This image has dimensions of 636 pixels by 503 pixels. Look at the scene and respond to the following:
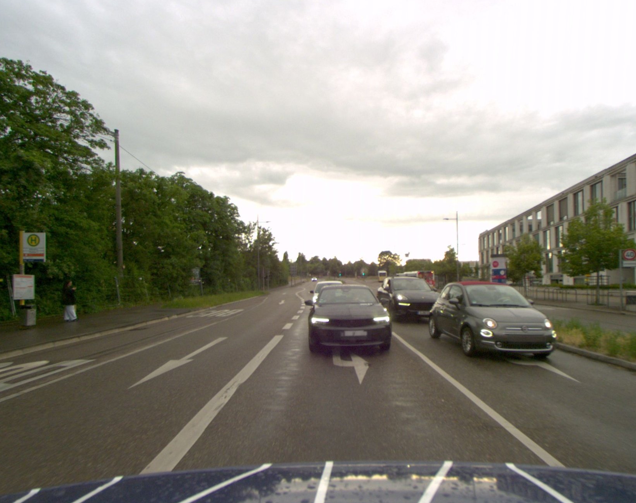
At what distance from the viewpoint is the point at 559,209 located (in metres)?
55.4

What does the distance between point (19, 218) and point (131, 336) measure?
663cm

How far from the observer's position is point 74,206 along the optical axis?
17766 mm

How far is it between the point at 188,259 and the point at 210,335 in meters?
20.7

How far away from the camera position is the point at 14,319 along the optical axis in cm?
1484

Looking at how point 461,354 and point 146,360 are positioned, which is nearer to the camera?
point 461,354

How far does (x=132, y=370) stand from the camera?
703 cm

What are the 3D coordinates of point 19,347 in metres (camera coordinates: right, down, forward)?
(-8.00, 2.60, 9.55)

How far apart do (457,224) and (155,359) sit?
42.7 m

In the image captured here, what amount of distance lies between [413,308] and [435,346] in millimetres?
3672

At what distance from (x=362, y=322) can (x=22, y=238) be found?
48.6ft

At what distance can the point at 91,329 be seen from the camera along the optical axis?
1293 cm

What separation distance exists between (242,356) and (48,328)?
9.85 metres

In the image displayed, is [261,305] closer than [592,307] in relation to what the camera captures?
No

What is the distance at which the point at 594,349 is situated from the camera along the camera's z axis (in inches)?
279

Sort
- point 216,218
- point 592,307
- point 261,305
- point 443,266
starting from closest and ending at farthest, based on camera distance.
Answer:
point 592,307 < point 261,305 < point 216,218 < point 443,266

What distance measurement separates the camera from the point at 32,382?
6.55m

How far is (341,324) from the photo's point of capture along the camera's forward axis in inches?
266

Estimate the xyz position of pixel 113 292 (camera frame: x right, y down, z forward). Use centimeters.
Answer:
(-1272, 265, 2222)

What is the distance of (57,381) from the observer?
6508 mm

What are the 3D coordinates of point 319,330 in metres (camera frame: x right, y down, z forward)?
(0.03, 1.71, 7.36)

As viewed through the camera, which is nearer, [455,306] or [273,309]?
[455,306]

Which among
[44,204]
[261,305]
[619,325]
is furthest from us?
[261,305]
